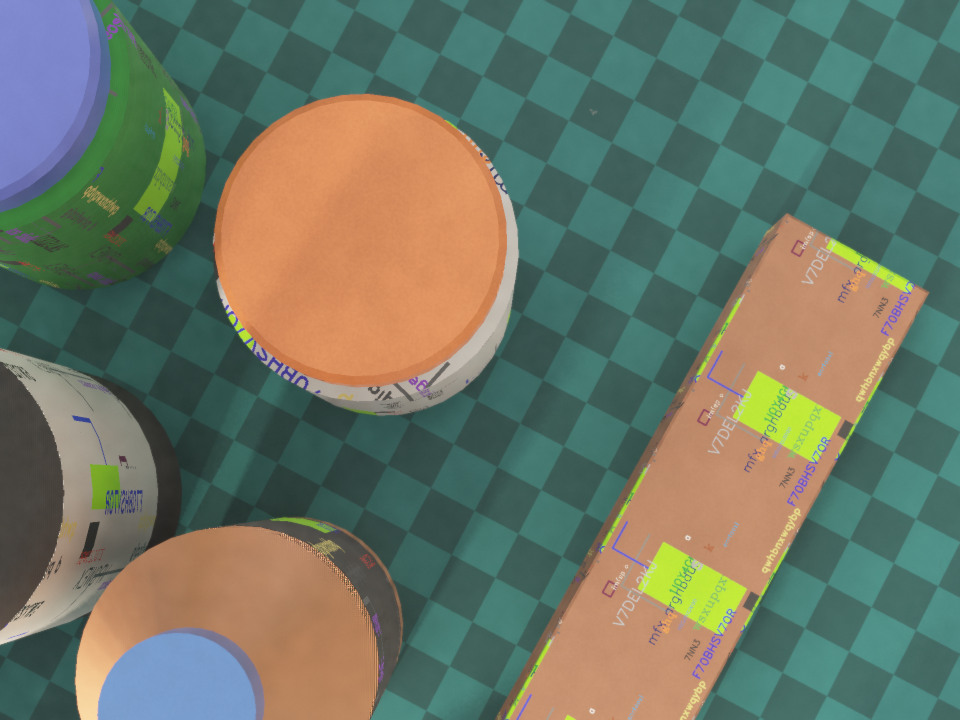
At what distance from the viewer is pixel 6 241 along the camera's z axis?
430 millimetres

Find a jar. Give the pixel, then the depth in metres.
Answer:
(367, 253), 0.422 metres

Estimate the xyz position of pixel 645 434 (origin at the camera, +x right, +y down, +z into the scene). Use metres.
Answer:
(0.051, 0.023, 0.533)

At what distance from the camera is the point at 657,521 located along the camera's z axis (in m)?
0.49

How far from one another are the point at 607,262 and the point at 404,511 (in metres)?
0.10

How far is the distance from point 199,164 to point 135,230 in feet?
0.15

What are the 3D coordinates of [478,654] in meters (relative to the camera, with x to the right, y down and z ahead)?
(0.000, 0.089, 0.528)

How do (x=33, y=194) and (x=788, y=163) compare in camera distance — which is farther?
(x=788, y=163)

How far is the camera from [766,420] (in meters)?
0.49

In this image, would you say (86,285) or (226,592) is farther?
(86,285)

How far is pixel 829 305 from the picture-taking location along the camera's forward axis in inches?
19.60

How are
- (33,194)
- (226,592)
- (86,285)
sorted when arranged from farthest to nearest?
(86,285), (33,194), (226,592)

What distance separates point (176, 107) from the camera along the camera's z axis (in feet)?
1.60

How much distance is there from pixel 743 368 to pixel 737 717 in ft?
0.36

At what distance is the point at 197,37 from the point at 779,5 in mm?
182

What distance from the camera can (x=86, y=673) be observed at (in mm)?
382

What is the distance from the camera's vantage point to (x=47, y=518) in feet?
1.21

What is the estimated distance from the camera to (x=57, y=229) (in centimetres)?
43.4
